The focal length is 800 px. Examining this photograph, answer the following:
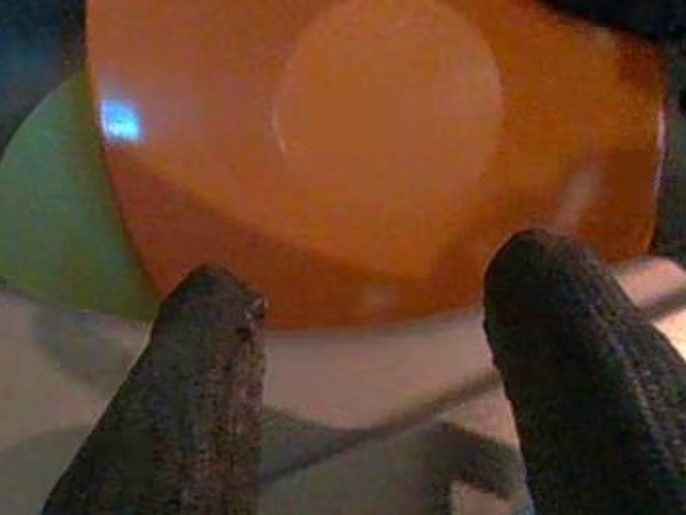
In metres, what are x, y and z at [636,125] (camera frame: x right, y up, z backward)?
(0.078, 0.035, -0.214)

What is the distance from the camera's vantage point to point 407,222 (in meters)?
0.24

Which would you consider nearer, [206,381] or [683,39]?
[206,381]

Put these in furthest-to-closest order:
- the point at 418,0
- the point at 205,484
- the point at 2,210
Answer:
the point at 2,210 > the point at 418,0 > the point at 205,484

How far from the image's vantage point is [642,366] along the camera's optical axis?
0.07 meters

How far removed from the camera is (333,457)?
0.12 meters

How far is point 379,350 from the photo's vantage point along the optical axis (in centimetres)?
13.2

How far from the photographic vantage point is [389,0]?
0.24 m

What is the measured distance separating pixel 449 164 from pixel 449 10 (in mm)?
45

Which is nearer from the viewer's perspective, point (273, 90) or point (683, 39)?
point (683, 39)

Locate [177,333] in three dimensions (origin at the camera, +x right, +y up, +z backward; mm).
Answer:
(-17, -8, -83)

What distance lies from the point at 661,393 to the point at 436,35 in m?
0.18

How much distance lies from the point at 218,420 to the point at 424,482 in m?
0.05

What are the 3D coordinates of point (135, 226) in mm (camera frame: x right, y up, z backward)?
(-73, 11, -275)

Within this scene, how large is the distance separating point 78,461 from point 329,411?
0.189ft

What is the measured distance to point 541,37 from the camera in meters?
0.22

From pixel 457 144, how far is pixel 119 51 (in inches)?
4.60

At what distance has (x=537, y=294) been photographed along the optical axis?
0.292 feet

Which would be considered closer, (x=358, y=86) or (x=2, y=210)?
(x=358, y=86)

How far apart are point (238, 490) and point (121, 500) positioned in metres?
0.01

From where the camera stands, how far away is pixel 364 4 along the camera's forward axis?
0.24m

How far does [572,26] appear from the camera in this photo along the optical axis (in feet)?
0.72

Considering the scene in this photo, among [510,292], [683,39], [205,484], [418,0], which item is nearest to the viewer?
[205,484]
